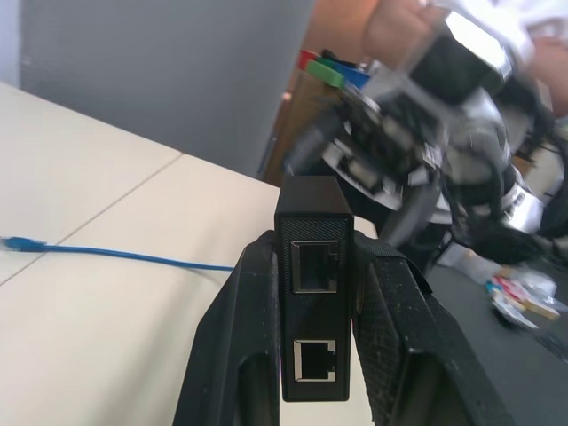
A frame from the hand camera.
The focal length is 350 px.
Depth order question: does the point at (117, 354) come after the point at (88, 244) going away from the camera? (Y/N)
N
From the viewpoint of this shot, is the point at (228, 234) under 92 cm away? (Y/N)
Y
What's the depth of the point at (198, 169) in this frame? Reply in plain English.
The z-distance from the camera to the point at (198, 169) is 63.0 cm.
